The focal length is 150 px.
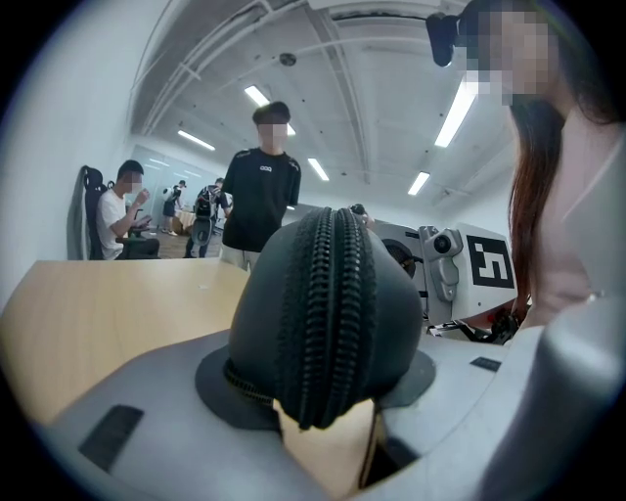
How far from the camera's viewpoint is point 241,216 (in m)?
0.830

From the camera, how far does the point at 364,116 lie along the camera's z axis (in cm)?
206.8

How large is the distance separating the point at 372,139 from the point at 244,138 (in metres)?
3.392

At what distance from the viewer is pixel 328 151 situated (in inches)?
133.92

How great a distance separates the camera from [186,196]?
11.892 ft

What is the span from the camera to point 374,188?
4242mm

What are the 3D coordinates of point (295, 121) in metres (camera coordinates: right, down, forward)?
(-0.436, -2.707, 2.564)

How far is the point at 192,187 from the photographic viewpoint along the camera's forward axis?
147.27 inches

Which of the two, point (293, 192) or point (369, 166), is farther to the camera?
point (369, 166)

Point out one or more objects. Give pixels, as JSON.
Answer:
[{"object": "case", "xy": [328, 314]}]

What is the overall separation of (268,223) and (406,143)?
3.218 m

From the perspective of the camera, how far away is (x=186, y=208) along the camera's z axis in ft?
12.234

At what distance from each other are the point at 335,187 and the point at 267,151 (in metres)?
3.983

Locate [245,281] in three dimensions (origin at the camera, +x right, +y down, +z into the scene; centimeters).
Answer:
(-34.3, 15.8, 67.5)

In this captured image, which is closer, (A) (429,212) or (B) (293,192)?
(B) (293,192)

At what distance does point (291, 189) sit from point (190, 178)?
4.983 m

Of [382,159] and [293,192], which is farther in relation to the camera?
[382,159]

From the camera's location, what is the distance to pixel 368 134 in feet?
8.144
